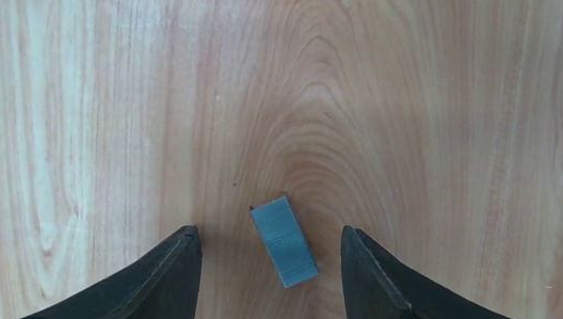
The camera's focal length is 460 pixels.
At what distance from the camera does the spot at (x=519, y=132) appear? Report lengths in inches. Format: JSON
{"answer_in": 6.1}
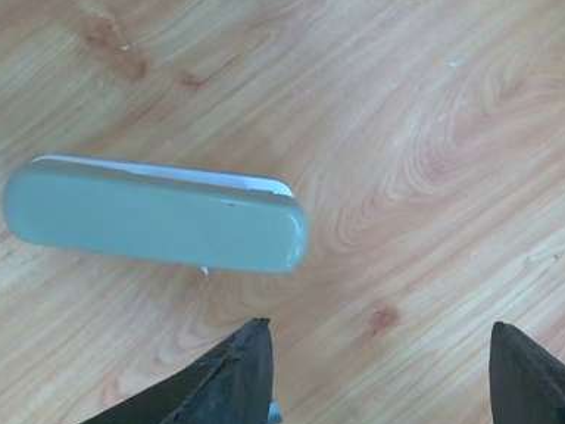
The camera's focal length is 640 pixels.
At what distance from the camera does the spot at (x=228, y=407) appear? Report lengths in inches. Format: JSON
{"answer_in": 4.1}
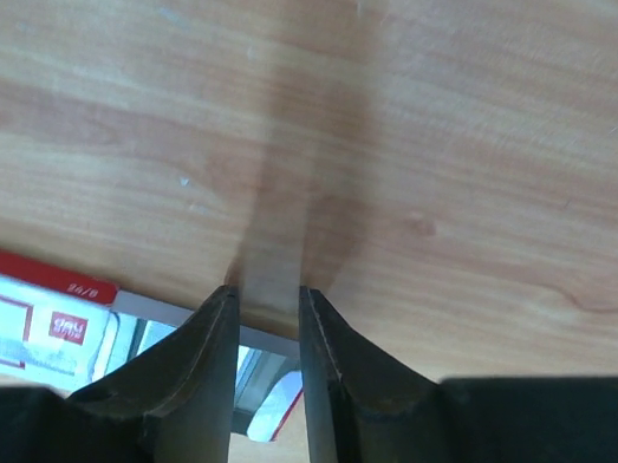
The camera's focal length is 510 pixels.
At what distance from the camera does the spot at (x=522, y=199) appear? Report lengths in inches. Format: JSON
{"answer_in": 5.4}
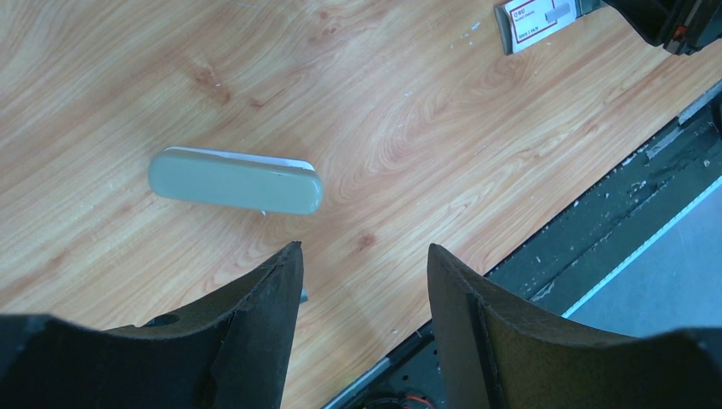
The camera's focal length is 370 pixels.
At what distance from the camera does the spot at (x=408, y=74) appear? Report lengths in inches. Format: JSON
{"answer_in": 11.4}
